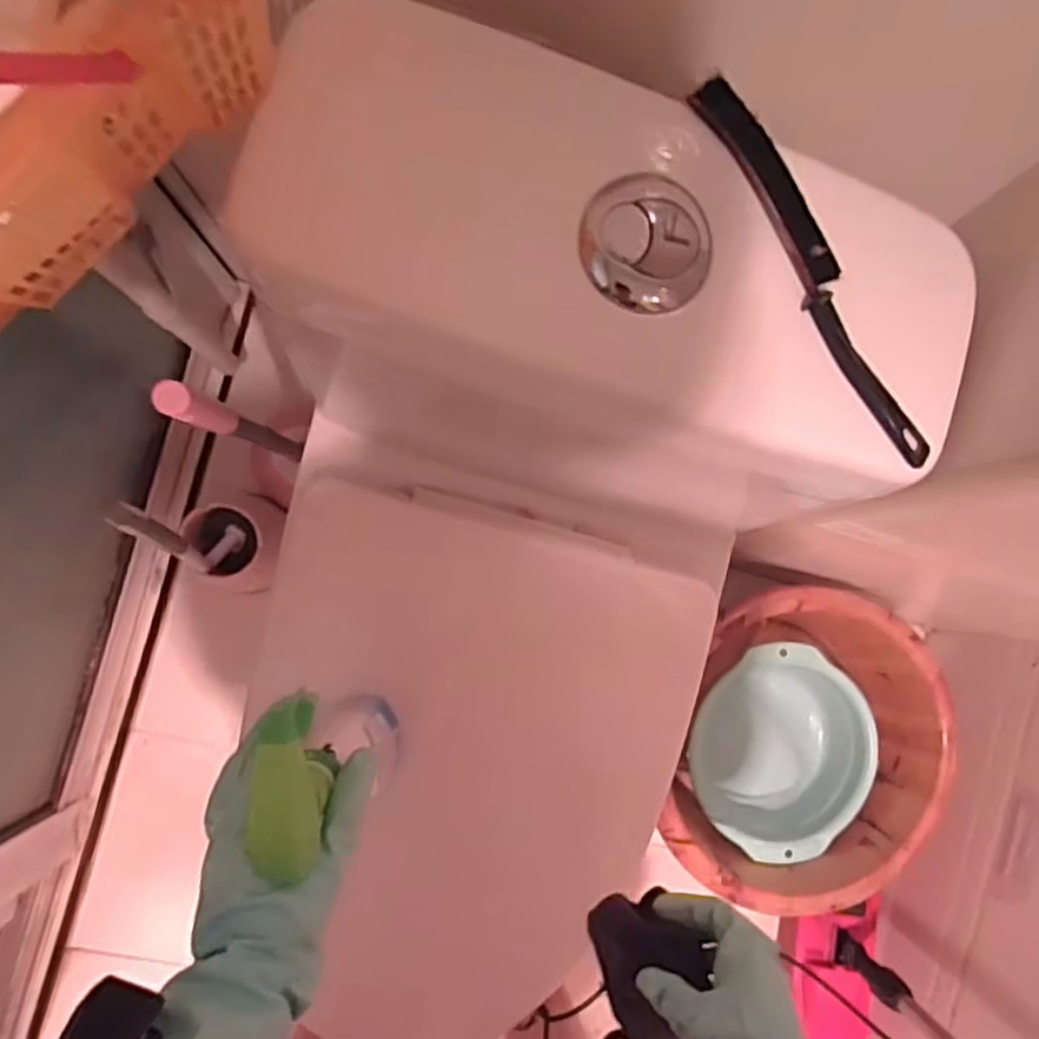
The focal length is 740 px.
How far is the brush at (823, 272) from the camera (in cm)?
39.0
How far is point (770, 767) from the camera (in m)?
1.000
